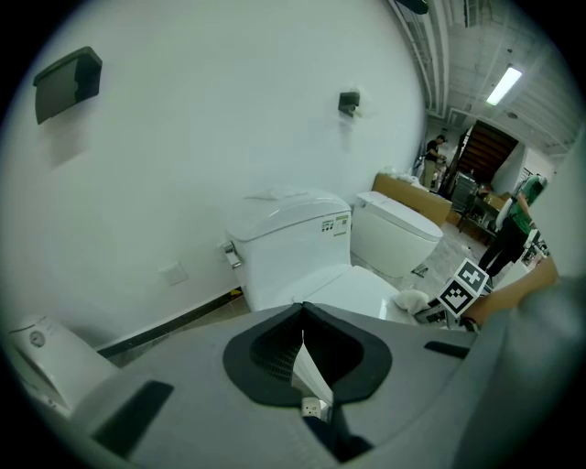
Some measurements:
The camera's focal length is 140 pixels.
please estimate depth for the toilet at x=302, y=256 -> around 404 mm
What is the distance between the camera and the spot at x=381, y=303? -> around 324 mm
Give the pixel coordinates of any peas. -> not in frame
